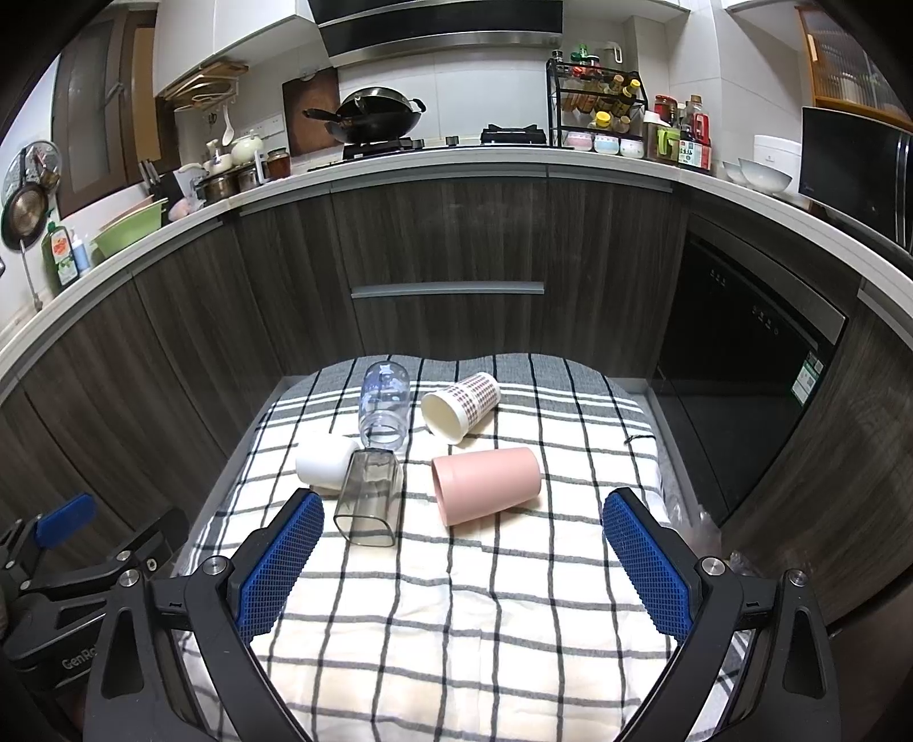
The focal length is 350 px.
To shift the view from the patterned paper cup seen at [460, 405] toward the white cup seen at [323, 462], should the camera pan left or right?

left

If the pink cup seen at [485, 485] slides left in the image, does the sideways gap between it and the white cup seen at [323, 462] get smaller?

yes

